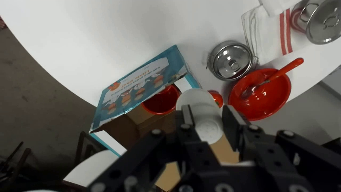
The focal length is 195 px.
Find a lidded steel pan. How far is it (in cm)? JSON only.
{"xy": [231, 62], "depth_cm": 46.8}
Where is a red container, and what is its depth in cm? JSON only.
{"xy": [163, 101], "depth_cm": 53.2}
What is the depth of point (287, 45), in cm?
48.5
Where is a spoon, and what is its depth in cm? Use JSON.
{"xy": [288, 67], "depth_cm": 44.7}
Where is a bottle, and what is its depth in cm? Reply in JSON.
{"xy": [203, 106], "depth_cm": 17.3}
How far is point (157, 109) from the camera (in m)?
0.519
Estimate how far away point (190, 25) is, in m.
0.446
